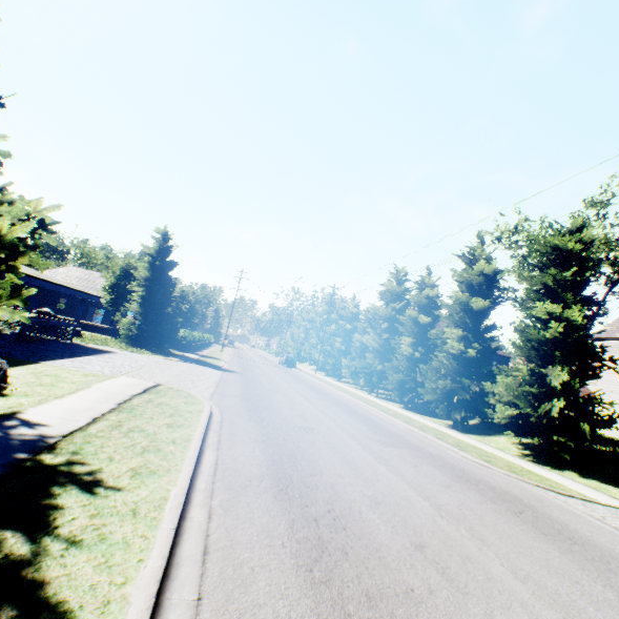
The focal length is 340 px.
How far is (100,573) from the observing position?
2.91 m

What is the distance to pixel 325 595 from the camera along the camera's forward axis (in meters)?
3.42

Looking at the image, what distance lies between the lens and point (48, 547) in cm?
307

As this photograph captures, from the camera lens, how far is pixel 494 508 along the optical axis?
23.3ft

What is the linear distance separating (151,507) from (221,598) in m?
1.49

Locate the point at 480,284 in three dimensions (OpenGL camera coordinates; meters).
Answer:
(10.27, 1.53, -20.08)

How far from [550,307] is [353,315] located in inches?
1126

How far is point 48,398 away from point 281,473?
538cm

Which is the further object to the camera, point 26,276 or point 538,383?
point 538,383

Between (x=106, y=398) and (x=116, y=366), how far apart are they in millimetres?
6858

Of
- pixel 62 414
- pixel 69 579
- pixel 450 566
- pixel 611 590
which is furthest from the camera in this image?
pixel 62 414

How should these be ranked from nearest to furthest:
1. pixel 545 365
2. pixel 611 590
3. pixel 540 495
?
pixel 611 590 → pixel 540 495 → pixel 545 365

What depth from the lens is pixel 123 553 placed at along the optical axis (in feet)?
10.5

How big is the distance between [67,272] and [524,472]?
60.8 meters

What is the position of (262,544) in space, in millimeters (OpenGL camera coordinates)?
(-552, -2749, -4029)

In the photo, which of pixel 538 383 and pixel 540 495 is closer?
pixel 540 495

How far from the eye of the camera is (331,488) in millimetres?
6233

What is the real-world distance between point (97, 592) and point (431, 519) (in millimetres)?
5025

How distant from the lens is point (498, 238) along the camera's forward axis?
34731 mm

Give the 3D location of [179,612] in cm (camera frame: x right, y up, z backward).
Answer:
(-107, -248, -285)

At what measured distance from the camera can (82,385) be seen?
9511 mm

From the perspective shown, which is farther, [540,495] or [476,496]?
[540,495]

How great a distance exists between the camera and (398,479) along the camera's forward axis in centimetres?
758
